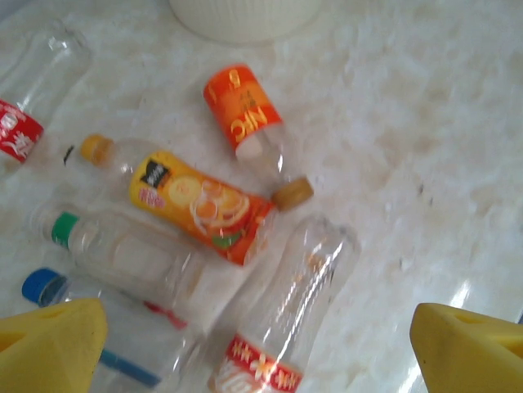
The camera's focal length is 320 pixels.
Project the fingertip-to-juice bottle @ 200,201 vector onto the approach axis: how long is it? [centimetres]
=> 17.4 cm
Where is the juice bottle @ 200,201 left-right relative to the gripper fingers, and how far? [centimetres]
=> left 4.9 cm
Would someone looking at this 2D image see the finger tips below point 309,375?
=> no
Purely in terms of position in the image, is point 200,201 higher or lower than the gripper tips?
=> higher
